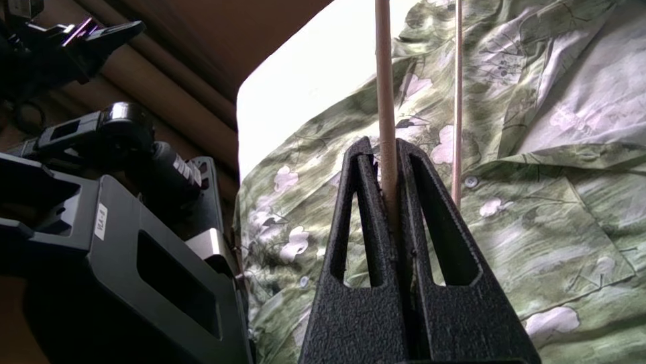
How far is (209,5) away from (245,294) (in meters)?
1.130

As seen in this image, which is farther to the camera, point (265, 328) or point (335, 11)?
point (335, 11)

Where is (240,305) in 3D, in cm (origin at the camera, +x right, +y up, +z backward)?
(-10.6, -16.0, -57.2)

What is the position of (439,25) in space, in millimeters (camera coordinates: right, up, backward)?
(159, 213, -570)

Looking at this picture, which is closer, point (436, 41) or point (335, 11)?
point (436, 41)

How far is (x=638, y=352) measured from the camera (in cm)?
26.3

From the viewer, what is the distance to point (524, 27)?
1.450ft

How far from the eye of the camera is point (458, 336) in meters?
0.070

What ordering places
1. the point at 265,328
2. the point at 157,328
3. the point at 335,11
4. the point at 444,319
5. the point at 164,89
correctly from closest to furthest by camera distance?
the point at 444,319
the point at 157,328
the point at 265,328
the point at 335,11
the point at 164,89

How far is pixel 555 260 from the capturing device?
326 millimetres

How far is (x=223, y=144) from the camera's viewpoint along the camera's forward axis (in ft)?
5.160

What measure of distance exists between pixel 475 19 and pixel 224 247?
46.3cm

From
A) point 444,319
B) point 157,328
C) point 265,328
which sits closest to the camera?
point 444,319

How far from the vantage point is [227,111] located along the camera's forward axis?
1598mm

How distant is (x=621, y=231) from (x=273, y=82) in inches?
23.27

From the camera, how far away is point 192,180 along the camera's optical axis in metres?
0.751

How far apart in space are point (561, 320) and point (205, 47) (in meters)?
1.425

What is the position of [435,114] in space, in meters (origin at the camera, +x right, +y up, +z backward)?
(0.132, 0.079, -0.493)

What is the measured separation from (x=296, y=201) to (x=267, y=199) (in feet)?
0.196

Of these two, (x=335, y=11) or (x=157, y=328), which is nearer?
(x=157, y=328)

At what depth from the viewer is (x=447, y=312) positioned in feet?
0.242

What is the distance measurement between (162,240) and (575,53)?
465 mm

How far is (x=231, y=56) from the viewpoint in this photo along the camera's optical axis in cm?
152.1
